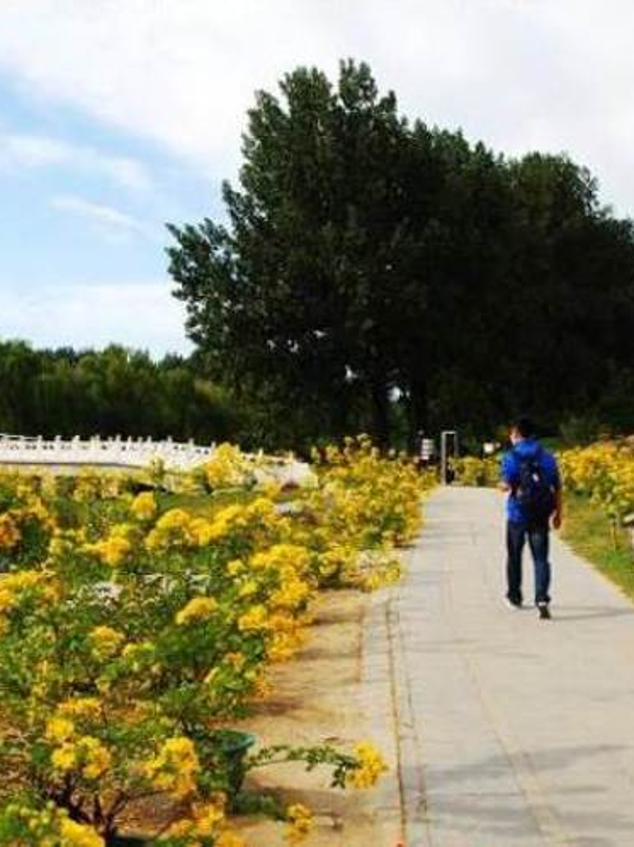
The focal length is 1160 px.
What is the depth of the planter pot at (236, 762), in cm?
452.0
